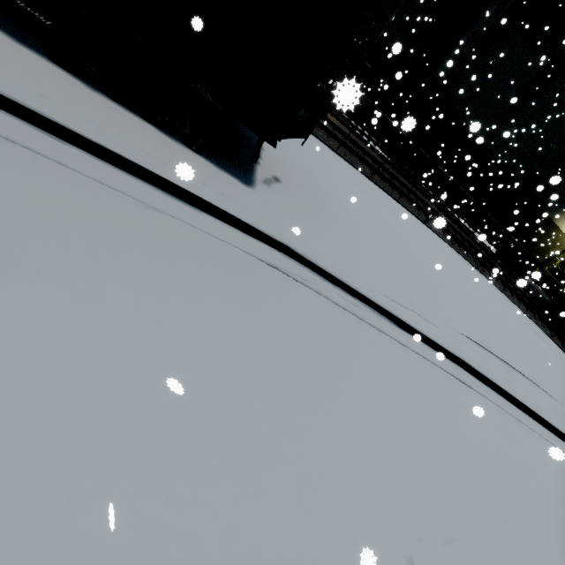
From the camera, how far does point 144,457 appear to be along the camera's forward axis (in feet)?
7.04

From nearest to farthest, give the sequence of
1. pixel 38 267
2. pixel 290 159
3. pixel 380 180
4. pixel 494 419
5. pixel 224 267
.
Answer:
pixel 38 267 < pixel 224 267 < pixel 494 419 < pixel 290 159 < pixel 380 180

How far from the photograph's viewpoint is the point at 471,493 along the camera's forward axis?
162 inches

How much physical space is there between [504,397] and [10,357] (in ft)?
29.7

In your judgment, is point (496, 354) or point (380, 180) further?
point (380, 180)

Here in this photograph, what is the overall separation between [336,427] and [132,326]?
8.40ft

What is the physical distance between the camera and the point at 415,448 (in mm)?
3984

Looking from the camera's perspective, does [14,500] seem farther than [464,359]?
No

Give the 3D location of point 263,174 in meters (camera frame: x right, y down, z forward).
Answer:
(-0.39, -2.25, 5.87)

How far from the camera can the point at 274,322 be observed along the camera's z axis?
384cm

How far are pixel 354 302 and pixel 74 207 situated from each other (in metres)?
4.38

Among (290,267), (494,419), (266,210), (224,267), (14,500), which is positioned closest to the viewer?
(14,500)

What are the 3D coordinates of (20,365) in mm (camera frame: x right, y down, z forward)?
(-1898, 605, 2049)

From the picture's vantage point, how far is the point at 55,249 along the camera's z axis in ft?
8.84

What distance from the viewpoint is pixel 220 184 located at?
4609mm

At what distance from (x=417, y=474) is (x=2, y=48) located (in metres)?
7.56

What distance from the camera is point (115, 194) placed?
354 cm

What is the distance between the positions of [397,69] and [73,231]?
24.9 metres

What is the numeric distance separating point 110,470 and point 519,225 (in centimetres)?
3971

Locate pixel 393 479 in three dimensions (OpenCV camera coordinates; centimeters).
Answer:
(134, 238, 341)

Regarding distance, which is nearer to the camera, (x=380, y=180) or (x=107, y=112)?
(x=107, y=112)

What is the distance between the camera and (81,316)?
2.47 metres

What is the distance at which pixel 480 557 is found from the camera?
11.4 feet
